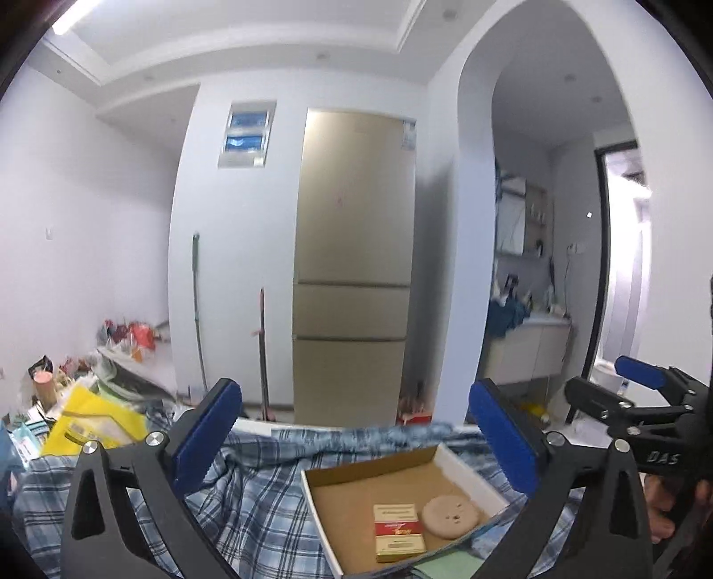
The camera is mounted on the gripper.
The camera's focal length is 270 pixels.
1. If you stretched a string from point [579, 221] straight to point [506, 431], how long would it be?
2319 mm
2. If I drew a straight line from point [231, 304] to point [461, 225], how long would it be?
1415 mm
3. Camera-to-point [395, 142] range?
1106 mm
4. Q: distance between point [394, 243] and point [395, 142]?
486 mm
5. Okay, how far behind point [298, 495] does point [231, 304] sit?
1277 mm
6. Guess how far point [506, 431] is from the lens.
76 mm
